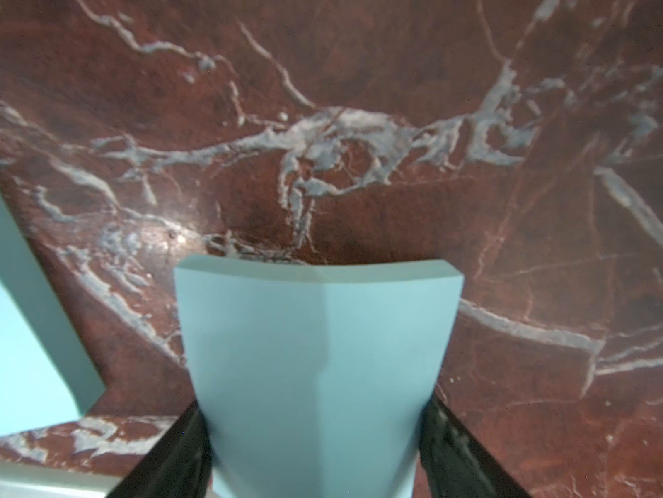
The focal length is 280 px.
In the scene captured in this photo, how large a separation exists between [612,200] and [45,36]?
0.516ft

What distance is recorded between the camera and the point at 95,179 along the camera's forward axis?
0.071m

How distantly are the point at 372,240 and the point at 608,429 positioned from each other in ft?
0.403

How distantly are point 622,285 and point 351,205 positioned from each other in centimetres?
9.4

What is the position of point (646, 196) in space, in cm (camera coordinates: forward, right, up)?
(8.9, 9.3, 1.5)

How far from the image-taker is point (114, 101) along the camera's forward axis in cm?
6.6

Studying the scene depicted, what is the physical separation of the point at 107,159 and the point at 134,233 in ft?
0.064

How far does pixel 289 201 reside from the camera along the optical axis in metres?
0.079

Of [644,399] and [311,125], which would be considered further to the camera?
[644,399]

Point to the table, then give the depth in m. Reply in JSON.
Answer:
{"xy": [354, 64], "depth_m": 0.070}

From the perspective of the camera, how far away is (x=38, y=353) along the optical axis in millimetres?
74

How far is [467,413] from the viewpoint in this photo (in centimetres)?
10.8

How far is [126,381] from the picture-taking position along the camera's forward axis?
3.57 inches

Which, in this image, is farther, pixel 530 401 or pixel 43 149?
pixel 530 401

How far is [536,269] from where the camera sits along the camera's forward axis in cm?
9.3

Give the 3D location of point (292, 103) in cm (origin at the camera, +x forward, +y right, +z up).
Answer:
(7.1, -1.0, 3.5)

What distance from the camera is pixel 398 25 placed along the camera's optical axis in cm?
6.9

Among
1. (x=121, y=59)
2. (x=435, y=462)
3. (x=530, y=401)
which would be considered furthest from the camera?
(x=530, y=401)
